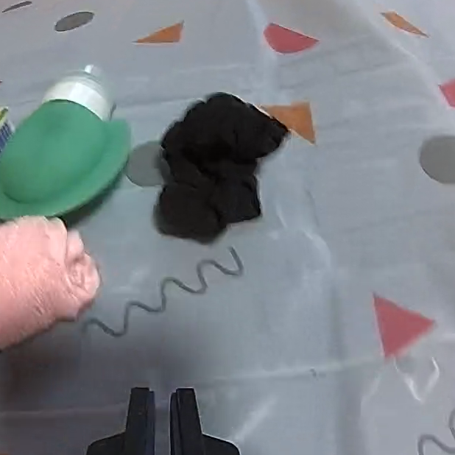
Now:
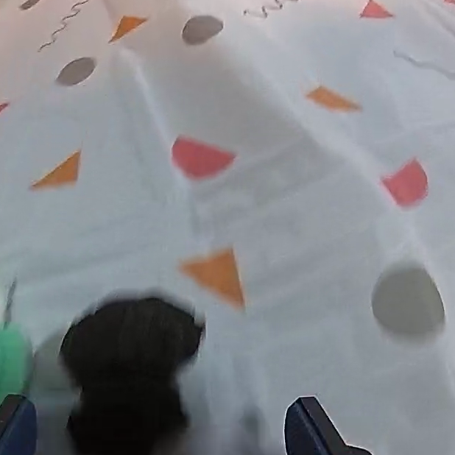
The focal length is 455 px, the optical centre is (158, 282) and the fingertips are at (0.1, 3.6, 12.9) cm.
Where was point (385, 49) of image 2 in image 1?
[452, 0]
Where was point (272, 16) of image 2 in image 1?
out of view
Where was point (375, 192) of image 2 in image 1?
[430, 87]
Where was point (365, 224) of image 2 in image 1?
[419, 104]
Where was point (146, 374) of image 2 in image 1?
[237, 156]
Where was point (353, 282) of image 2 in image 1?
[405, 138]
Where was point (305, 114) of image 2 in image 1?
[378, 23]
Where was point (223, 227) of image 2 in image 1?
[302, 88]
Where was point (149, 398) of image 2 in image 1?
[233, 181]
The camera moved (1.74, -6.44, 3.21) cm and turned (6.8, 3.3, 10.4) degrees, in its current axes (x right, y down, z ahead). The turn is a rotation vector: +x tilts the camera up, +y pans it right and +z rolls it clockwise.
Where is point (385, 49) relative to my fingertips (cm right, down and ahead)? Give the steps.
Match in image 1: (452, 0)
Lens distortion: too large to triangulate
Depth ≈ 23.8 cm
Right of the camera ≈ 14.7 cm
Down from the camera ≈ -15.0 cm
Offset = (right, down, depth) − fingertips = (14.7, -15.0, 23.8) − (0.1, 3.6, 12.9) = (14.6, -18.6, 10.9) cm
Is that point where the fingertips would close? no
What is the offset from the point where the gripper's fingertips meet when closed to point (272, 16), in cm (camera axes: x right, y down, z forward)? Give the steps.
Match in image 1: out of view, so can't triangulate
Depth ≈ 26.6 cm
Right of the camera ≈ 7.9 cm
Down from the camera ≈ -18.3 cm
Offset = (right, down, depth) − fingertips = (7.9, -18.3, 26.6) − (0.1, 3.6, 12.9) = (7.8, -21.9, 13.7) cm
Is that point where the fingertips would close? no
